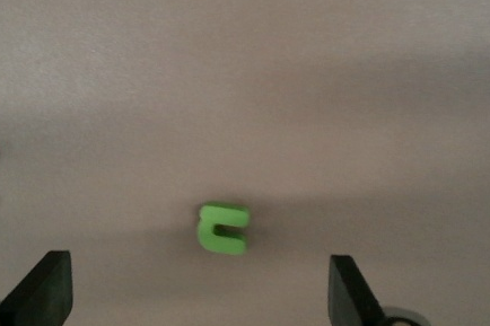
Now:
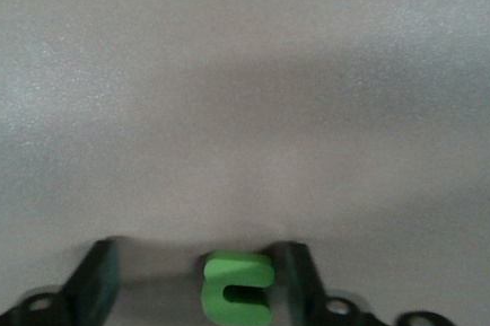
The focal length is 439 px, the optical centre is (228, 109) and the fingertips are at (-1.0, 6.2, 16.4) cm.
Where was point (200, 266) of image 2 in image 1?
[197, 209]
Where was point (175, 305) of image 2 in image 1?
[179, 234]
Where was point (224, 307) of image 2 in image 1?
[212, 238]
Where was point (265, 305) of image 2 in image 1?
[241, 239]
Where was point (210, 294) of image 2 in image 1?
[203, 229]
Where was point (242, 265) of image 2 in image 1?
[227, 211]
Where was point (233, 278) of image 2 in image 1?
[220, 219]
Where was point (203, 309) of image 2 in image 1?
[198, 239]
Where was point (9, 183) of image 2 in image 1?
[73, 148]
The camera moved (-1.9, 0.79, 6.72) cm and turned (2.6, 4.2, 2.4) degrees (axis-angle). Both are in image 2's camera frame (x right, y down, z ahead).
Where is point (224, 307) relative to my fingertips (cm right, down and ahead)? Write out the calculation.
Match in image 1: (212, 238)
Lens distortion: small
Corrected for the turn = (212, 238) rotated by (-2.6, -4.2, -2.4) degrees = (185, 262)
Disparity in y = 262 − 307 = -45 px
Pixels from centre = 262 − 109 = 153 px
Depth = (focal length × move down − pixels from centre × move ahead) / disparity = (439 × 0.79 − 153 × 6.72) / (-45) = (346.81 − 1028.16) / (-45) = -681.35 / (-45) = 15.1 cm
Right of the camera = (x − centre x) × depth / focal length = (224 − 228) × 15.1 / 439 = -0.1 cm
Down from the camera = (y − centre y) × depth / focal length = (307 − 109) × 15.1 / 439 = 6.8 cm
Offset = (right, down, depth) − fingertips = (-0.1, 6.8, 15.1) − (-1.0, 6.2, 16.4) = (0.9, 0.6, -1.3) cm
Would closing now pinch that exact spot? yes
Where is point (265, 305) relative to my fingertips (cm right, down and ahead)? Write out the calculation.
Match in image 1: (241, 239)
Lens distortion: small
Corrected for the turn = (241, 239) rotated by (-2.6, -4.2, -2.4) degrees = (215, 261)
Disparity in x = 215 − 265 = -50 px
Pixels from centre = 215 − 228 = -13 px
Depth = (focal length × move right − pixels from centre × move ahead) / disparity = (439 × (-1.9) − (-13) × 6.72) / (-50) = (-834.1 − (-87.36)) / (-50) = -746.74 / (-50) = 14.9 cm
Right of the camera = (x − centre x) × depth / focal length = (265 − 228) × 14.9 / 439 = 1.3 cm
Down from the camera = (y − centre y) × depth / focal length = (305 − 109) × 14.9 / 439 = 6.7 cm
Offset = (right, down, depth) − fingertips = (1.3, 6.7, 14.9) − (-1.0, 6.2, 16.4) = (2.3, 0.5, -1.5) cm
Would closing now pinch that exact spot? maybe
